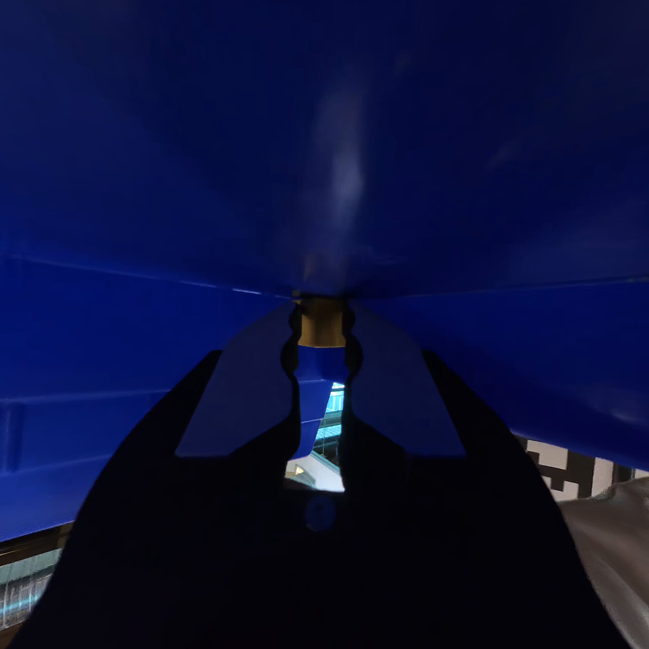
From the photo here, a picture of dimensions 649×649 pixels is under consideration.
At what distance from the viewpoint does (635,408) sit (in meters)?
0.066

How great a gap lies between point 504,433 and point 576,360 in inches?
1.24

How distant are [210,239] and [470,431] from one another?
87 mm

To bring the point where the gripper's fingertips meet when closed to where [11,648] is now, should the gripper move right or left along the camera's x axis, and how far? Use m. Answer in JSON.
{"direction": "left", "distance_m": 0.043}

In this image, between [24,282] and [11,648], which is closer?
[11,648]

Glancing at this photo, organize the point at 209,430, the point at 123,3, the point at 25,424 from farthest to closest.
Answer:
the point at 25,424 → the point at 209,430 → the point at 123,3

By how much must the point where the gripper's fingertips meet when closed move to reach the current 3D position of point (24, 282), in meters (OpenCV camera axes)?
(-0.095, -0.004, -0.056)

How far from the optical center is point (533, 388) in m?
0.083

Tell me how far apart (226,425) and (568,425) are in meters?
0.093

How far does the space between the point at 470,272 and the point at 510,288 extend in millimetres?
25

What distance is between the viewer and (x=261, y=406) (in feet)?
0.241

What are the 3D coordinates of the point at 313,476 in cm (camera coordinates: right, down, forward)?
(-14.6, 195.3, 350.0)

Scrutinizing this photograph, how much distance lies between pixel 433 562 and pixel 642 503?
0.339 m

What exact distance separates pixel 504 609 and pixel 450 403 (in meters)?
0.042

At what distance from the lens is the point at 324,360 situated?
17.3 centimetres

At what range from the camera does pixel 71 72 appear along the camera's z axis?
0.027m

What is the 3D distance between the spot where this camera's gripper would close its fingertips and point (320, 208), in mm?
92

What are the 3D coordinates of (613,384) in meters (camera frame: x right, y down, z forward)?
(0.074, 0.015, 0.070)

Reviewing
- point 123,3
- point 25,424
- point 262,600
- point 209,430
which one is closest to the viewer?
point 123,3

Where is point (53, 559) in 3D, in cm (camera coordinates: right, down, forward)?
(-217.9, 188.8, 219.0)

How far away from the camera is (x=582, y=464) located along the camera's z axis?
1.472ft

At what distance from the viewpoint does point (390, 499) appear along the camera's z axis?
0.168ft

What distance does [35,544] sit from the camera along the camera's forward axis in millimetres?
2723

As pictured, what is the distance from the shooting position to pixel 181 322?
0.120 m

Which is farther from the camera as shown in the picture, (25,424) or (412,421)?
(25,424)
